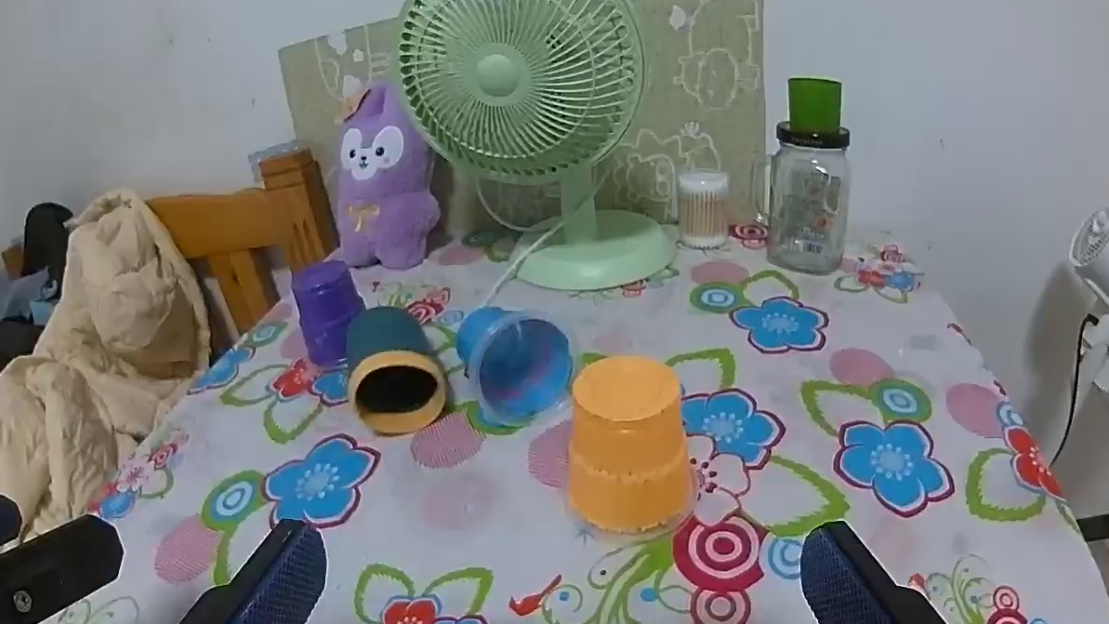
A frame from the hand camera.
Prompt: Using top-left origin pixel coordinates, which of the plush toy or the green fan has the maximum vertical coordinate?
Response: the plush toy

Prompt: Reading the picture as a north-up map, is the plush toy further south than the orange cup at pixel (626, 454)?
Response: no

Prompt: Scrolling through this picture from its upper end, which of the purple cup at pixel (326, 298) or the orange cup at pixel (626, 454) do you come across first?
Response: the purple cup

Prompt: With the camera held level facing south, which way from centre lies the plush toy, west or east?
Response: east

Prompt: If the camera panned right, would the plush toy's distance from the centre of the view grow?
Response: yes

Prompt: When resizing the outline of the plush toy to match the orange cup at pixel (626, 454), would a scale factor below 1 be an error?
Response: no

